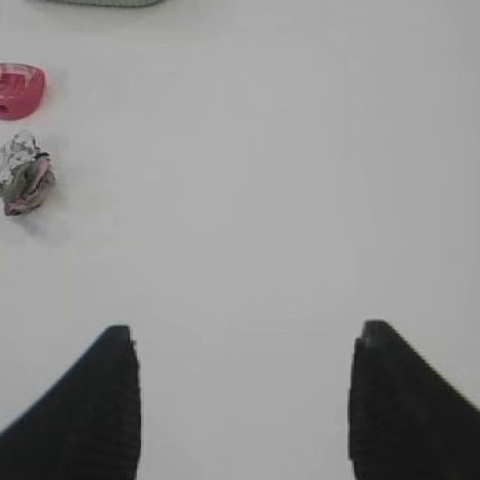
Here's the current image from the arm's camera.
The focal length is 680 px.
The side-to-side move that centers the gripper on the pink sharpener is 0.142m left.
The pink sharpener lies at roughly 0.441m from the camera.
